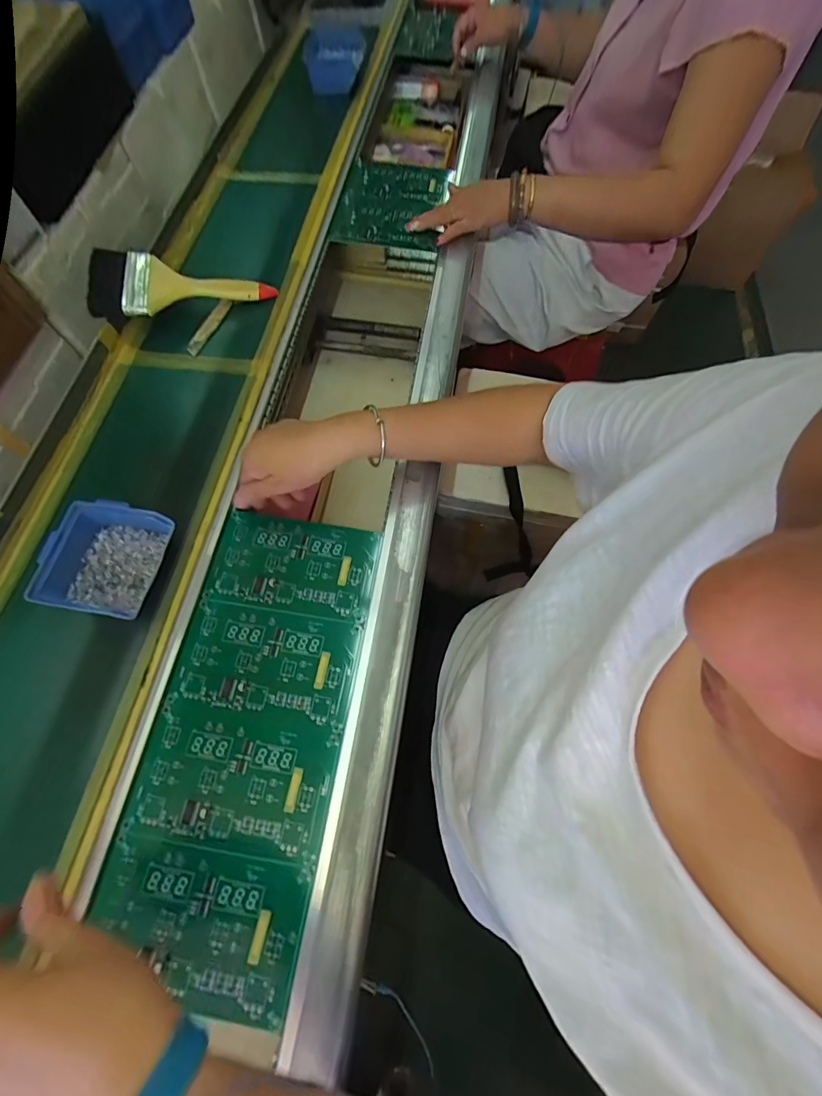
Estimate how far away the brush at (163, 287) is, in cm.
58.4
